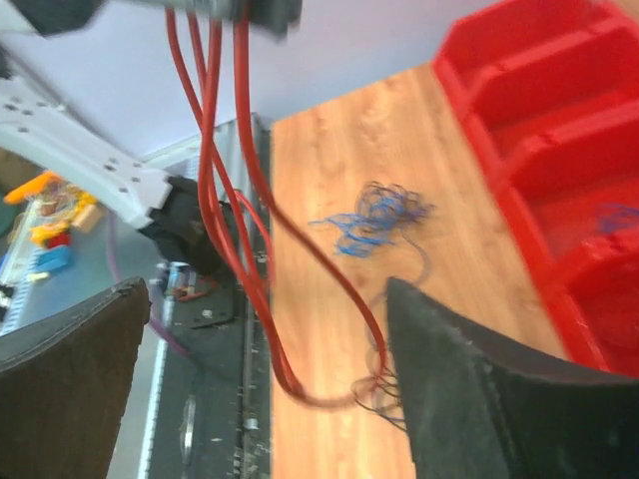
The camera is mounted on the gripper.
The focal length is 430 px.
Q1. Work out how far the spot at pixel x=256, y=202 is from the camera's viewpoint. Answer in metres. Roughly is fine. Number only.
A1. 0.65

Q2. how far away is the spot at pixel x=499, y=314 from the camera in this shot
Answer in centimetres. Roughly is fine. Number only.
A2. 43

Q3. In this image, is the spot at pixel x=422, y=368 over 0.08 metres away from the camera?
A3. Yes

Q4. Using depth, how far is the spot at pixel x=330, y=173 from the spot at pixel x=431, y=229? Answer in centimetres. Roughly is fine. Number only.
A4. 18

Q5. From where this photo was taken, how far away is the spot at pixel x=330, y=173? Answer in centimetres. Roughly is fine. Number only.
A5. 62

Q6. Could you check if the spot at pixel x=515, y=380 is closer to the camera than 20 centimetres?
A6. Yes

